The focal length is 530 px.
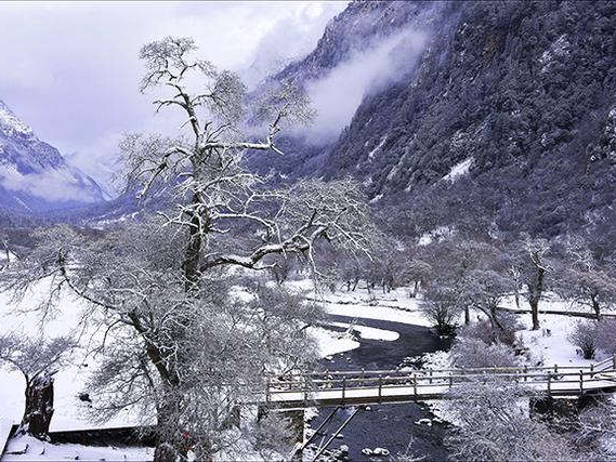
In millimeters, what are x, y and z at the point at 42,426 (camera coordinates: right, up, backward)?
(-9263, -6841, -18472)

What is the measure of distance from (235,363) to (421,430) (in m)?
17.9

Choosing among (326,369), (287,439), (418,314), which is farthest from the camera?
(418,314)

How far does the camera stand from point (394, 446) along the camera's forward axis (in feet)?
80.8

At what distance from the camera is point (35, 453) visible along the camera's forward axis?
16.9 m

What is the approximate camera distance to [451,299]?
172 feet

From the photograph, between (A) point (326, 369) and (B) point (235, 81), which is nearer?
(B) point (235, 81)

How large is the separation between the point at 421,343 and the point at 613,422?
2974 cm

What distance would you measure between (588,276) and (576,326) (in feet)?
19.2

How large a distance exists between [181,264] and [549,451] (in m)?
13.5

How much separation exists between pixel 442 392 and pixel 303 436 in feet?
22.3

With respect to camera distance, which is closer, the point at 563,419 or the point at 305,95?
the point at 305,95

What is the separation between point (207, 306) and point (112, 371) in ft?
11.4

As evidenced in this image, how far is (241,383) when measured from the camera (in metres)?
12.3

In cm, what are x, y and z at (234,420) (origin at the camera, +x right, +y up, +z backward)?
(-197, -507, -1423)

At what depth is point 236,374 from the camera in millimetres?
11941

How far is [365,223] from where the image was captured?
1312cm

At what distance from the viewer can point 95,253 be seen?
37.9 feet

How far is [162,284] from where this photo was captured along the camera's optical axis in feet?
38.4

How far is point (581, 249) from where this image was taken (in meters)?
71.8

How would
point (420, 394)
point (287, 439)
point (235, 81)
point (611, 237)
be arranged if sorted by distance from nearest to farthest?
point (235, 81) → point (287, 439) → point (420, 394) → point (611, 237)

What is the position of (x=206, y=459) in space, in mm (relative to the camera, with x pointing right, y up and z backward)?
(-2609, -5851, -13607)

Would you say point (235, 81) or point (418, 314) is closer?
point (235, 81)
